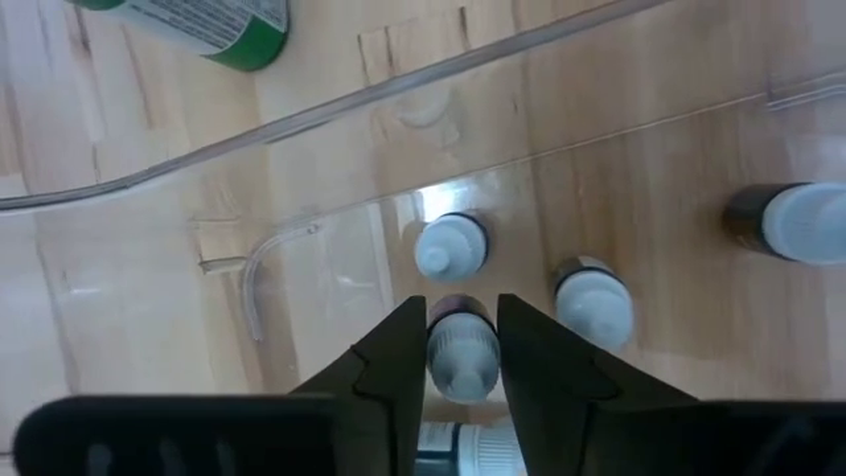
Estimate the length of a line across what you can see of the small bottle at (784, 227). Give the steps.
Real size: about 1.8 cm
Edge pixels: (784, 184), (784, 258)
Apparent size = 258 - 184 = 74 px
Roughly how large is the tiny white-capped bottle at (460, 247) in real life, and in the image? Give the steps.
Real size: about 2.0 cm
Edge pixels: (415, 247), (487, 247)
Apparent size = 487 - 415 = 72 px
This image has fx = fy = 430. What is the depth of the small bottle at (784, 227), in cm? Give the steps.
Distance = focal length * real size / apparent size = 430 * 1.8 / 74 = 10.5 cm
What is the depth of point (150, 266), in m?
0.186
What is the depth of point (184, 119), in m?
0.173
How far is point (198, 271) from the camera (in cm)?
17.9
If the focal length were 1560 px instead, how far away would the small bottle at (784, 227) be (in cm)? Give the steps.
Distance = focal length * real size / apparent size = 1560 * 1.8 / 74 = 37.9 cm
